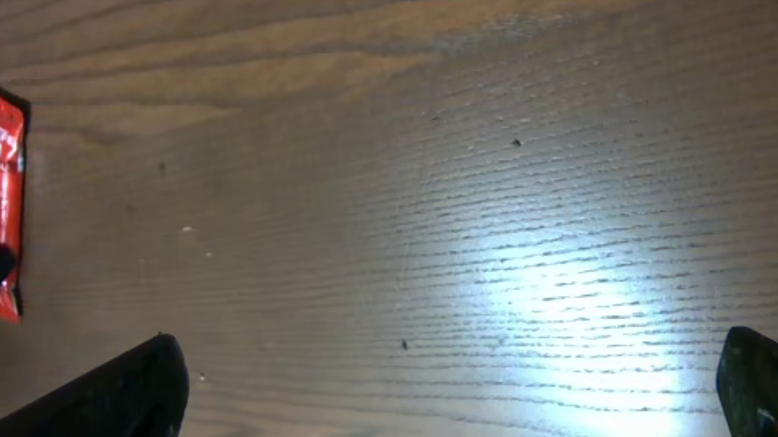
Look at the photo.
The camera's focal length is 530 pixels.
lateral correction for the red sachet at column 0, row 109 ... Left.
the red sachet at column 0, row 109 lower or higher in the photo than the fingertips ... Higher.
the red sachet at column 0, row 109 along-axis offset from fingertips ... 20.5 centimeters.
